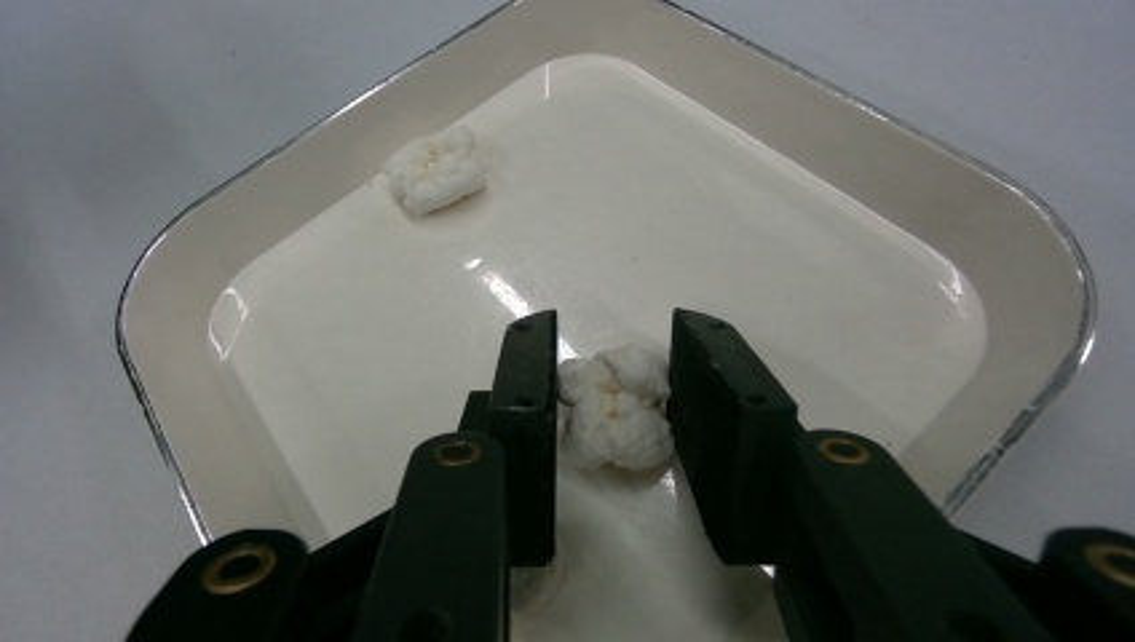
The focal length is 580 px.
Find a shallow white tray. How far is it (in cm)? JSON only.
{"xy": [708, 188], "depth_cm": 13.8}
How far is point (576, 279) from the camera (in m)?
0.131
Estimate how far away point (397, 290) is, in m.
0.137
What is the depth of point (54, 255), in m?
0.164
